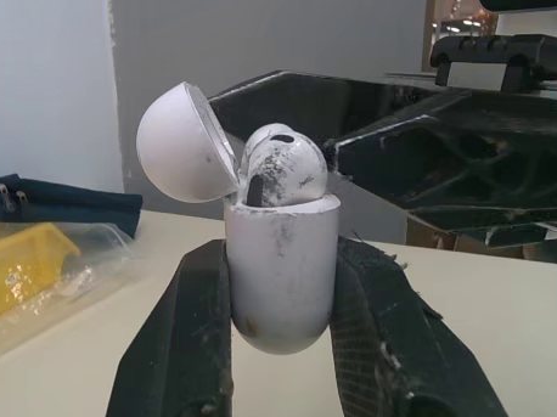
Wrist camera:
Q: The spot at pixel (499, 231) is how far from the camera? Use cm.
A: 11.7 cm
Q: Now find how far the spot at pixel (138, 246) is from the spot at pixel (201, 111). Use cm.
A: 64.0 cm
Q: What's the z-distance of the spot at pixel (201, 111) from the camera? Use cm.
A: 8.3 cm
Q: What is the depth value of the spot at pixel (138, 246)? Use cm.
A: 68.9 cm
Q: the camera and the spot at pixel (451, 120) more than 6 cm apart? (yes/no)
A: yes
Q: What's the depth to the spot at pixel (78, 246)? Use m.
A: 0.542 m
